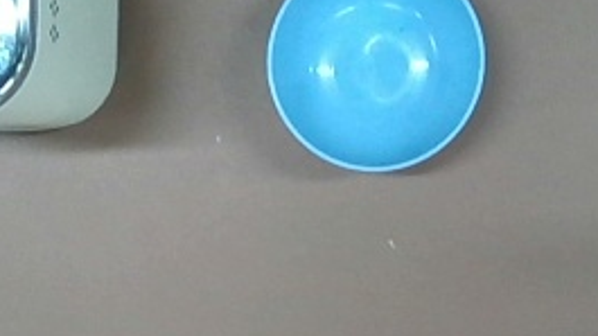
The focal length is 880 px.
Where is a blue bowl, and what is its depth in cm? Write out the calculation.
Position in the image: (377, 46)
Edges: (269, 60), (484, 60)
Size in the image = 484 − 269 = 215 px
Real size ≈ 13.6 cm
Depth = focal length × real size ÷ size in the image = 880 × 13.6 ÷ 215 = 55.7 cm
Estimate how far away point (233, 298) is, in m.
0.625
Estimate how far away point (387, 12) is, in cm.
56.7
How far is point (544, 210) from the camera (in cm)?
60.8
